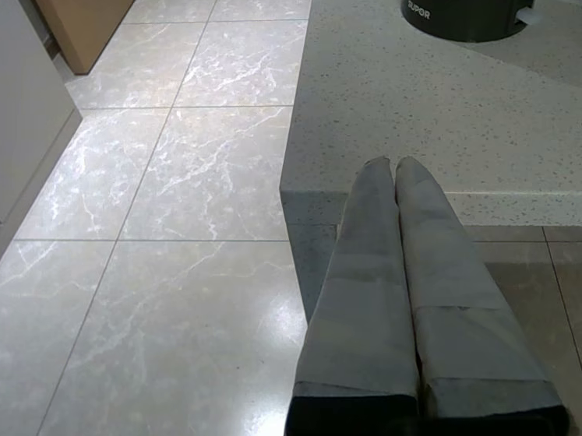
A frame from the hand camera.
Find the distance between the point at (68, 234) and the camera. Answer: Estimated at 150.8 centimetres.
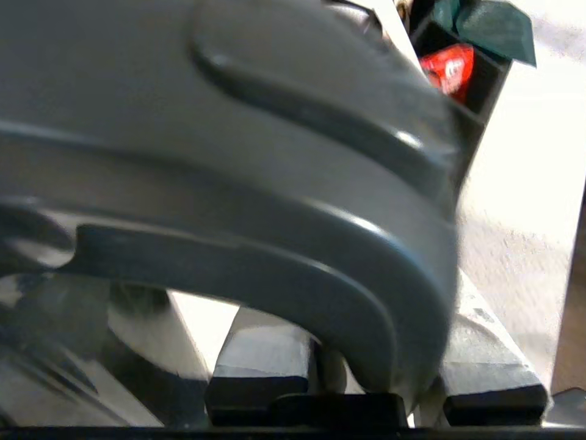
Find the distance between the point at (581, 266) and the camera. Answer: Estimated at 135.0 centimetres.
